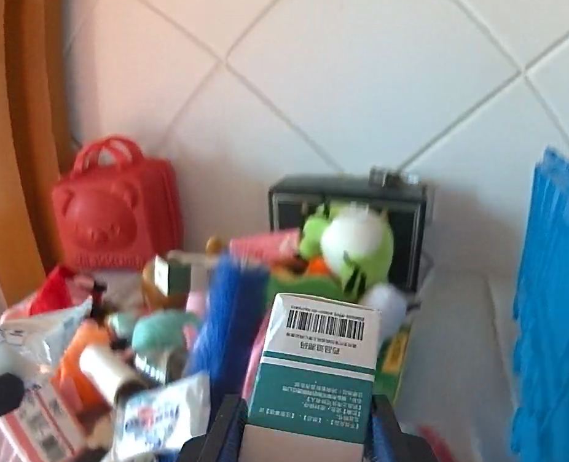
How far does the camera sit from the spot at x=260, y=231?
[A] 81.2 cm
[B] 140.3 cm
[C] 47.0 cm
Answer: A
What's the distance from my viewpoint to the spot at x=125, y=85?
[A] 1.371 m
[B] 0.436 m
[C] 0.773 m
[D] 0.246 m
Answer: C
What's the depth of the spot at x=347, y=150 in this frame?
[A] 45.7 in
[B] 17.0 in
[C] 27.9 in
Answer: C
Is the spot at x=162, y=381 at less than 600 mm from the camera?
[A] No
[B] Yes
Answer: B
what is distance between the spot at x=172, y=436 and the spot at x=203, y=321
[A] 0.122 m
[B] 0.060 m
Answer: A
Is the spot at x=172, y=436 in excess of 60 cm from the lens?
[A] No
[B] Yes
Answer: A
